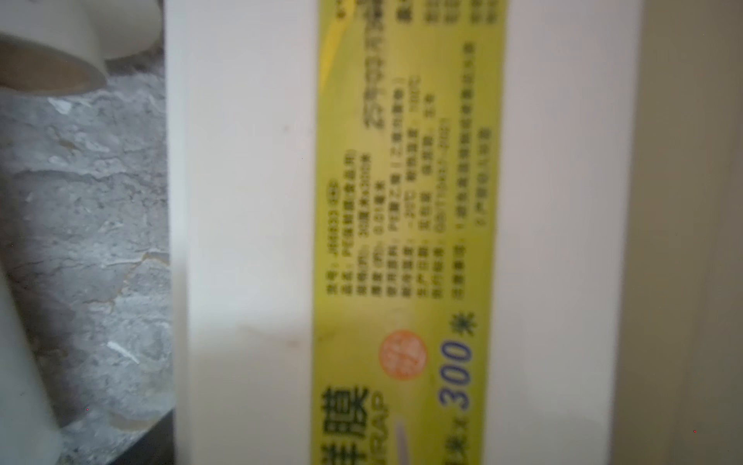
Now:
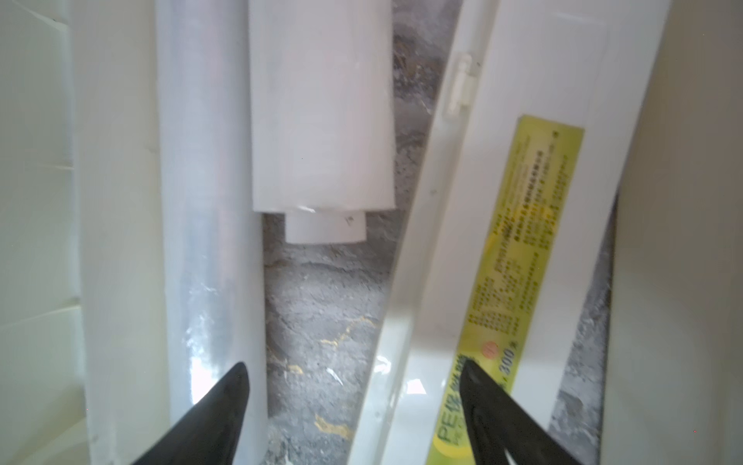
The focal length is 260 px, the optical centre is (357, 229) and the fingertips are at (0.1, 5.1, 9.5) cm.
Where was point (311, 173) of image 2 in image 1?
out of view
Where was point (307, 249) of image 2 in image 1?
[15, 146]
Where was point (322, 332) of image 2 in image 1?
[85, 288]
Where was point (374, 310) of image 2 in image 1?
[163, 241]
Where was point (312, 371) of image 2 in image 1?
[83, 349]
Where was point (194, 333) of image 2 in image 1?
out of view
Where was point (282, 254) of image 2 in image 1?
out of view
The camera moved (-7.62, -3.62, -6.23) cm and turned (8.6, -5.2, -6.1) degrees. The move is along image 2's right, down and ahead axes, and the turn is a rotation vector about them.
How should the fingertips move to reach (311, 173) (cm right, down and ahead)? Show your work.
In image 1: out of view, so can't triangulate
Depth by eye ≈ 11.3 cm
Right of the camera = (x − centre x) × depth / focal length = (311 − 357) × 11.3 / 260 = -2.0 cm
Down from the camera = (y − centre y) × depth / focal length = (173 − 229) × 11.3 / 260 = -2.4 cm
From the fingertips = (right, down, depth) − fingertips = (-2.0, -2.4, 11.3) − (0.1, 5.1, 9.5) = (-2.1, -7.5, 1.8) cm
Would closing now pinch that exact spot? no
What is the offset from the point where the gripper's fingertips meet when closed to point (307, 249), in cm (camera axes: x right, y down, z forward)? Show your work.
In image 1: (15, 146)
Lens distortion: small
Corrected for the turn = (15, 146) rotated by (-8.6, 5.2, 6.1) degrees = (91, 164)
Shift in x = 91 − 307 = -216 px
Pixels from centre = 91 − 357 = -266 px
Depth = (focal length × move right − pixels from centre × move ahead) / shift = (260 × (-7.62) − (-266) × (-6.23)) / (-216) = (-1981.2 − 1657.18) / (-216) = -3638.38 / (-216) = 16.8 cm
Right of the camera = (x − centre x) × depth / focal length = (307 − 357) × 16.8 / 260 = -3.2 cm
Down from the camera = (y − centre y) × depth / focal length = (249 − 229) × 16.8 / 260 = 1.3 cm
From the fingertips = (right, down, depth) − fingertips = (-3.2, 1.3, 16.8) − (0.1, 5.1, 9.5) = (-3.3, -3.8, 7.3) cm
Would closing now pinch that exact spot? no
